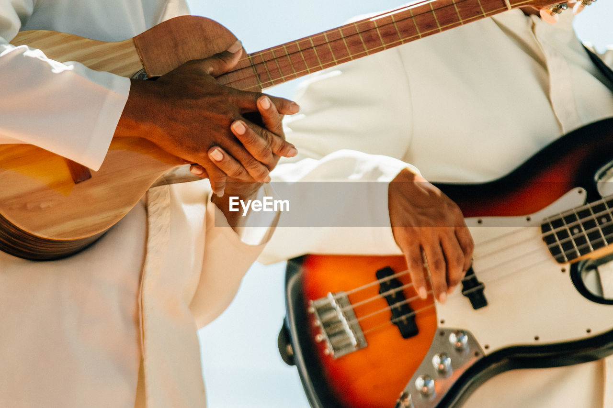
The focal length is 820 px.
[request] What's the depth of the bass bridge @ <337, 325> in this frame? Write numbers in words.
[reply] One hundred two centimetres.
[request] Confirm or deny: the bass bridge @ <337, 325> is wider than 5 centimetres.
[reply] Yes.
